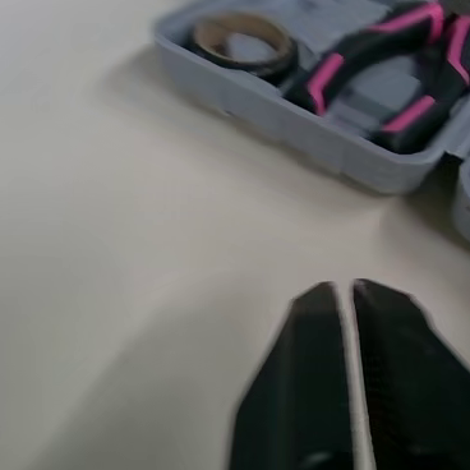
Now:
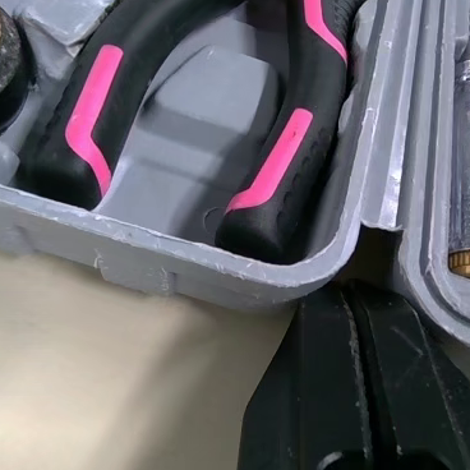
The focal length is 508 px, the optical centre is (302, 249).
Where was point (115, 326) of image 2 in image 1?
[308, 181]
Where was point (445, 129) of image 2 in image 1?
out of view
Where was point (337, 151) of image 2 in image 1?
[446, 122]
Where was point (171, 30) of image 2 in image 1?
[369, 53]
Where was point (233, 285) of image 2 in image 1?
[370, 161]
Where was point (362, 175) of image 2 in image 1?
[452, 130]
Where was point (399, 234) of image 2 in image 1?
[464, 160]
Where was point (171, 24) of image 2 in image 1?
[370, 50]
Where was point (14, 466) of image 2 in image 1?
[252, 220]
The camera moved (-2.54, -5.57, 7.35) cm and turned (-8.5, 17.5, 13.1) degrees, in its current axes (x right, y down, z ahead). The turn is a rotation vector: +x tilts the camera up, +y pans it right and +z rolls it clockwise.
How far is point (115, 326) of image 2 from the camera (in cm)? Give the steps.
Match in image 1: (308, 181)
Lens distortion: small
With the camera's turn undone = (308, 181) rotated by (8.5, -17.5, -13.1) degrees = (121, 116)
Shift in y = 116 - 326 = -210 px
Pixels from centre = 116 - 249 = -133 px
Depth = (focal length × move down - pixels from centre × move ahead) / shift = (508 × (-5.57) - (-133) × 7.35) / (-210) = (-2829.56 - (-977.55)) / (-210) = -1852.01 / (-210) = 8.8 cm
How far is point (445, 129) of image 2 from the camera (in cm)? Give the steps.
Match in image 1: out of view, so can't triangulate
Depth ≈ 10.5 cm
